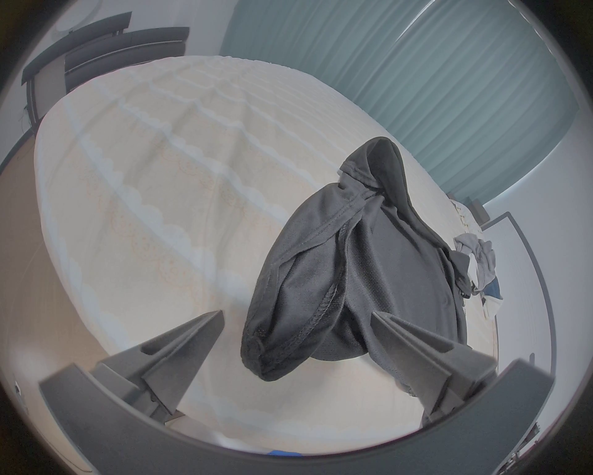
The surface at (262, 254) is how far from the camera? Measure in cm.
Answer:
~12.1 centimeters.
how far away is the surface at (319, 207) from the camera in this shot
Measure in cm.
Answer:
~16.2 centimeters.
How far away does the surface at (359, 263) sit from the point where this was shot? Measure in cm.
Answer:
~15.2 centimeters.
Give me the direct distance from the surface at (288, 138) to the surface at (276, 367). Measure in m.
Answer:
~0.264 meters.
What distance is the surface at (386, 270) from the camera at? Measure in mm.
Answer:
~168 millimeters.
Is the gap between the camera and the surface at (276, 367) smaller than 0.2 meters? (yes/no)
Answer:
Yes.
